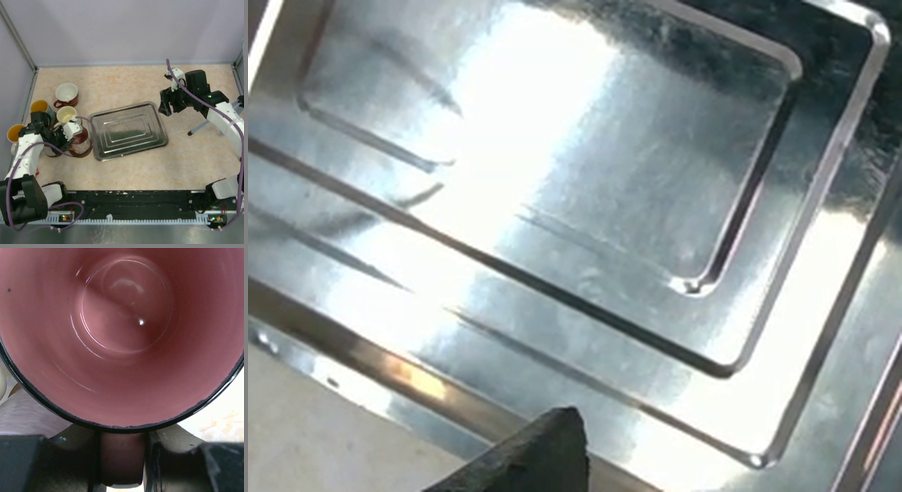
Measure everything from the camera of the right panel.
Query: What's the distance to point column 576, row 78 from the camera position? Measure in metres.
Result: The depth is 0.357 m.
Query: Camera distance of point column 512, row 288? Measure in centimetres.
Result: Roughly 36.6 cm.
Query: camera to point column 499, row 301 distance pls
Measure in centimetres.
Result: Roughly 36.8 cm from the viewpoint.
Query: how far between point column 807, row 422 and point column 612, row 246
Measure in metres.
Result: About 0.091 m apart.
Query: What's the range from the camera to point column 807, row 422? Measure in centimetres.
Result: Looks like 32.0 cm.
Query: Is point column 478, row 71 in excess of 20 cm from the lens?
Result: Yes
